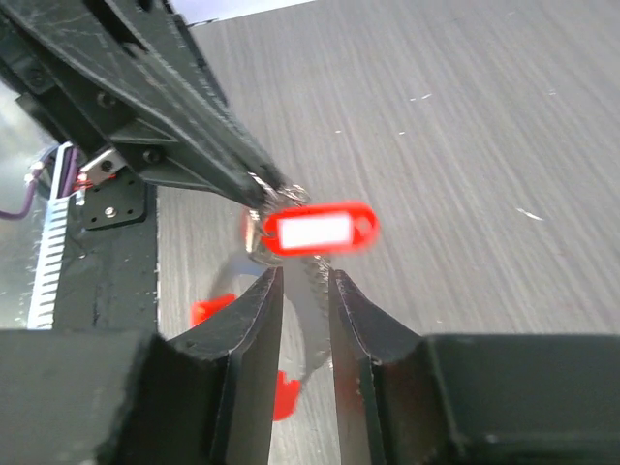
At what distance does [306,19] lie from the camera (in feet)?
1.80

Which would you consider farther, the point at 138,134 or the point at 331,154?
the point at 331,154

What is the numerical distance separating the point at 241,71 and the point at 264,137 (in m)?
0.13

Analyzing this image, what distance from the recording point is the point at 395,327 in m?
0.09

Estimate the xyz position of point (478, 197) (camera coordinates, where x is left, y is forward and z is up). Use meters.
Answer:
(-0.170, 0.386, 0.036)

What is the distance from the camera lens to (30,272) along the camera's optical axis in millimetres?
388

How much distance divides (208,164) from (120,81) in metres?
0.04

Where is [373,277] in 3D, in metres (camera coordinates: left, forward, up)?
(-0.058, 0.355, -0.042)

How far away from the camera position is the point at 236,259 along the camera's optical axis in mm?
376

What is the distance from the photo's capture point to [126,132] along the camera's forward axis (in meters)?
0.16

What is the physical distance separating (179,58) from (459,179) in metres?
0.33

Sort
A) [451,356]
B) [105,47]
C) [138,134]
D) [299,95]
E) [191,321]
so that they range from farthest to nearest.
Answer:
1. [299,95]
2. [191,321]
3. [138,134]
4. [105,47]
5. [451,356]

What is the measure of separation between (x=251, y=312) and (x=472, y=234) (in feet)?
1.05

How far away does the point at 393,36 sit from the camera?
1.687 ft

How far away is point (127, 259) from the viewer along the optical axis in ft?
1.26

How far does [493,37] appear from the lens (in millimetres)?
497

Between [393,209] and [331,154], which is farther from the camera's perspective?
[331,154]

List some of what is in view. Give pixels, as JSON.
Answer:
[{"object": "keyring", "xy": [281, 196]}, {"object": "red fob", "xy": [320, 230]}]
